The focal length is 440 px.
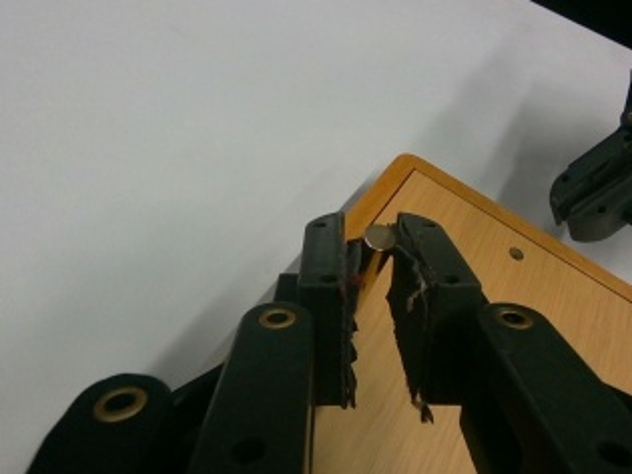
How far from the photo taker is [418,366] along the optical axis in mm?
75

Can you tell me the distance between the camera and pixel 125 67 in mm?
207

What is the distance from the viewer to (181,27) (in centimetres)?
23.6

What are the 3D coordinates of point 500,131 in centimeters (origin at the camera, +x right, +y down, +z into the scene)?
(10.5, -6.0, 24.5)

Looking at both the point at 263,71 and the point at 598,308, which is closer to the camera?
the point at 598,308

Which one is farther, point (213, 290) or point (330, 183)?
point (330, 183)

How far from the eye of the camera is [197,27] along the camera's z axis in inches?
9.44

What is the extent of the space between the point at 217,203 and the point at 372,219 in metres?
0.061

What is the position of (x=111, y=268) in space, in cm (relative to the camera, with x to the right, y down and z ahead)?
(-6.7, 1.0, 14.5)

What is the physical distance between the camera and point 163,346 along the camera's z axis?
0.440ft

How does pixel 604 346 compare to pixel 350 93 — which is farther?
pixel 350 93

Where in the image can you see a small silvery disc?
(380,235)

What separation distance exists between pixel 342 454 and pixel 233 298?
70 millimetres

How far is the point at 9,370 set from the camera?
121mm

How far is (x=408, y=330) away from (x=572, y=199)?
0.423 feet

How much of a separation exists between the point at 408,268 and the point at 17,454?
10.8 cm

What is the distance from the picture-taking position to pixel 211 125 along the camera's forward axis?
196 millimetres

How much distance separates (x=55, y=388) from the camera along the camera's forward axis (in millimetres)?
121
